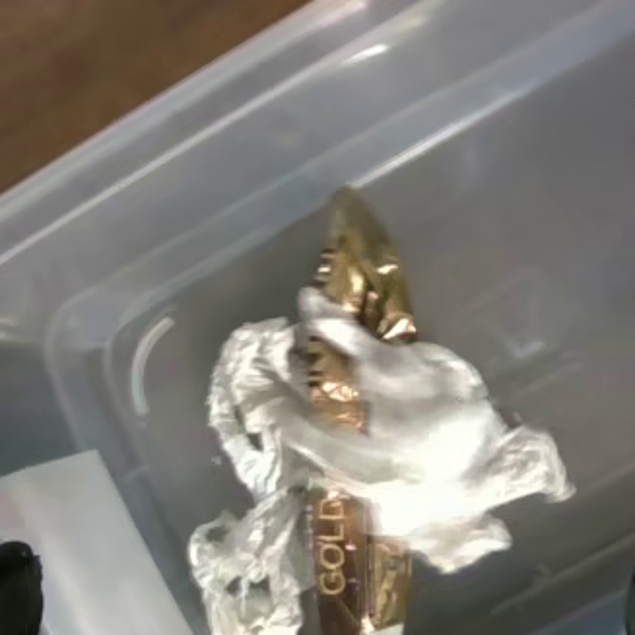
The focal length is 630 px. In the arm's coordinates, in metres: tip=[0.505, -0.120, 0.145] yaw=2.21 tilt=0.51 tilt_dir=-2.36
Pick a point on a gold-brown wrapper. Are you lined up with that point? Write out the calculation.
Gold-brown wrapper: at (364, 571)
Spot straight below the gripper: (359, 480)
Error right in the image ~ 0.001 m
Error up in the image ~ -0.031 m
Image right, in the arm's axes = (cos(yaw), sin(yaw)) = (cos(2.21), sin(2.21)) = (-0.597, 0.803)
Image up, in the arm's axes = (-sin(yaw), cos(yaw)) = (-0.803, -0.597)
Move = error right * image right + error up * image up = 0.001 * (-0.597, 0.803) + (-0.031) * (-0.803, -0.597) = (0.024, 0.019) m
Target = tip + move = (0.505, -0.120) + (0.024, 0.019) = (0.529, -0.101) m
Length of the move = sqrt(0.024**2 + 0.019**2) = 0.031 m
Lined up (within 0.02 m)? 0.031 >= 0.02, so no
